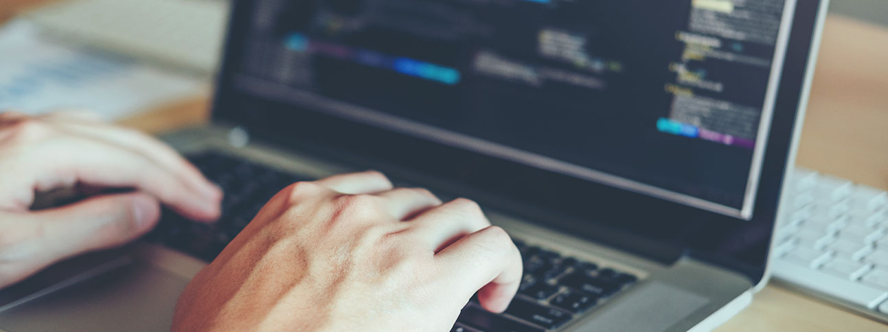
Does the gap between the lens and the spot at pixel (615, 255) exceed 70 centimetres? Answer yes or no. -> no
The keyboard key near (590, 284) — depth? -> 46.2 centimetres
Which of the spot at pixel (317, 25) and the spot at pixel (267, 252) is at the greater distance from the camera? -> the spot at pixel (317, 25)
